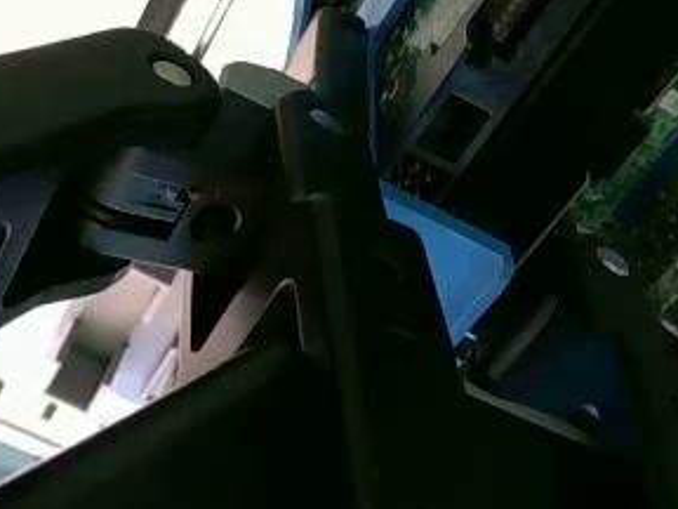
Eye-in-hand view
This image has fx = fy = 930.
**Question:** How far back from the lens is the spot at pixel 290,196?
a) 199 millimetres
b) 102 millimetres
**Answer:** b)

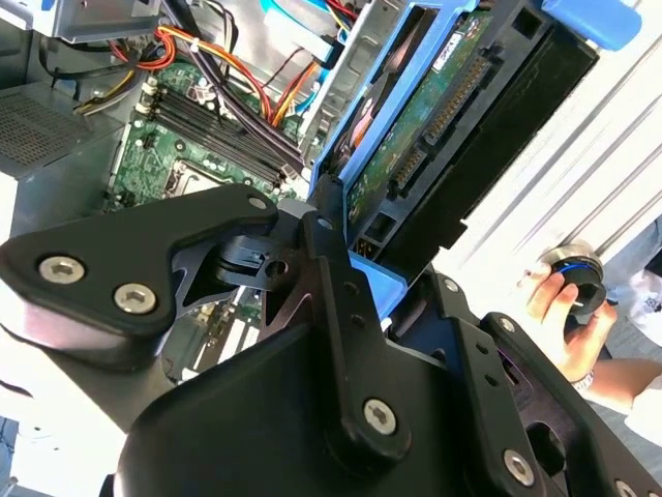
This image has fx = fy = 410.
**Question:** How far back from the lens is the spot at pixel 399,405?
a) 46 millimetres
b) 70 millimetres
**Answer:** b)

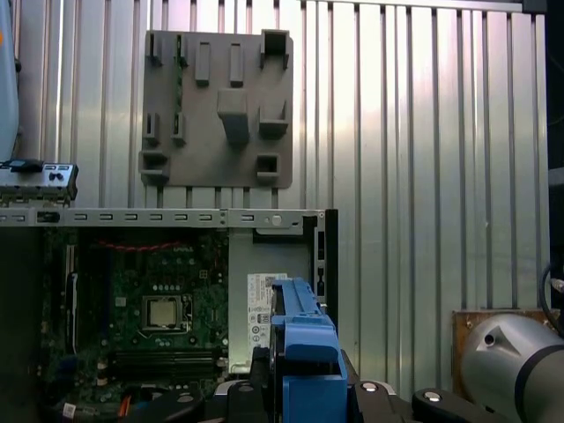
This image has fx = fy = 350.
**Question:** How far back from the lens is the spot at pixel 300,74?
a) 1102 millimetres
b) 501 millimetres
**Answer:** b)

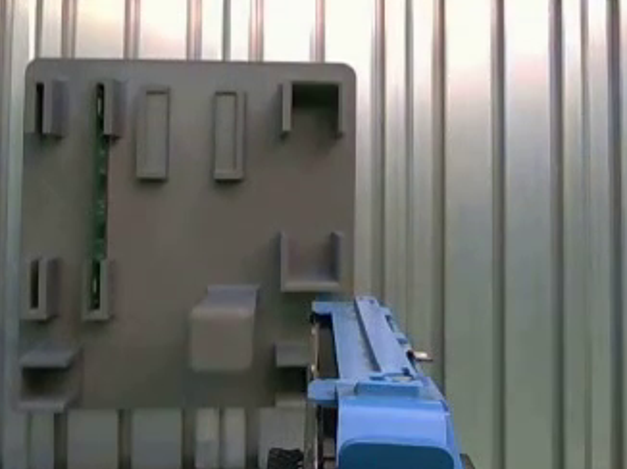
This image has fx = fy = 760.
**Question:** How far back from the lens is the spot at pixel 50,412?
a) 488 millimetres
b) 922 millimetres
**Answer:** a)

